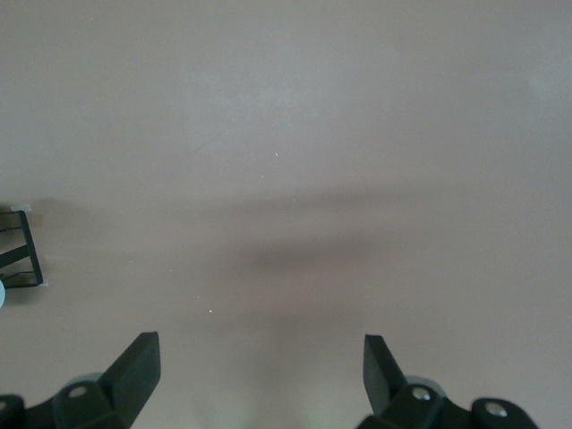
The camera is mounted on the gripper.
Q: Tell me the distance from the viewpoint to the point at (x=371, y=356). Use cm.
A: 13.4cm
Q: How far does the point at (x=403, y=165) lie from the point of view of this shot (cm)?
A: 56.5cm
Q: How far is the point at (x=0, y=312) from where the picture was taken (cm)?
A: 61.3cm
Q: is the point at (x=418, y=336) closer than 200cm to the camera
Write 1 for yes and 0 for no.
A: 1
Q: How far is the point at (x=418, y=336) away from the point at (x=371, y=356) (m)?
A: 0.563m
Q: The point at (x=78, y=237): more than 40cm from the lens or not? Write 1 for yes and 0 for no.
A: 1
